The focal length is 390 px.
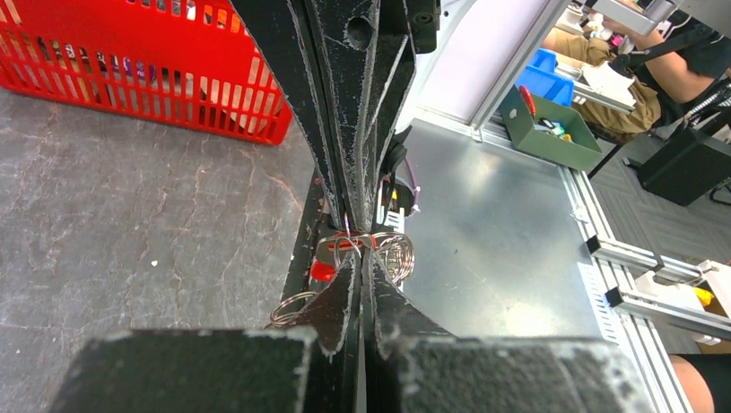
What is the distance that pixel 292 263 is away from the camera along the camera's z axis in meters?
0.506

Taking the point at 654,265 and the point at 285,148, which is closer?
the point at 285,148

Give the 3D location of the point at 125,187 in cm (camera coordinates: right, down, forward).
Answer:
(-30.8, -2.4, 49.4)

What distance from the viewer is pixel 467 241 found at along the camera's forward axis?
0.636m

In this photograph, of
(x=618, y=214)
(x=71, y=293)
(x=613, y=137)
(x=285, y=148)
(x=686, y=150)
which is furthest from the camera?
(x=686, y=150)

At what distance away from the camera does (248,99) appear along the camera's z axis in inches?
21.59

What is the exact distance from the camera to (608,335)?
0.602 m

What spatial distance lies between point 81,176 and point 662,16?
1.020 meters

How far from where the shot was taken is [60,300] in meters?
0.388

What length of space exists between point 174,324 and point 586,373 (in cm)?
45.2

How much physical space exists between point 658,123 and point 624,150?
1.649 metres

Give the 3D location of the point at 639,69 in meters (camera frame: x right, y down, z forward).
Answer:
(0.975, -0.489, 1.360)

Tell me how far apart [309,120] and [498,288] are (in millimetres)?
532

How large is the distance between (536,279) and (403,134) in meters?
0.334

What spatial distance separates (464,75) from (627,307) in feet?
1.712

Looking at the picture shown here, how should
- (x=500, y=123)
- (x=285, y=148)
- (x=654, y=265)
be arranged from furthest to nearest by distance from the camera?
(x=500, y=123)
(x=654, y=265)
(x=285, y=148)

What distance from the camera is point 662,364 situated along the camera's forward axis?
602 mm

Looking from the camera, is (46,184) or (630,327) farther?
(630,327)

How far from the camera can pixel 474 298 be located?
56.4 centimetres

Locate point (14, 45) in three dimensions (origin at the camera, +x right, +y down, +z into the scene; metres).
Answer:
(-0.426, -0.196, 0.470)

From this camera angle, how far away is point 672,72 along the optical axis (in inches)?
49.64

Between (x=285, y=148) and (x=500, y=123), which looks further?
(x=500, y=123)

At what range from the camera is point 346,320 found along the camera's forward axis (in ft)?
0.270
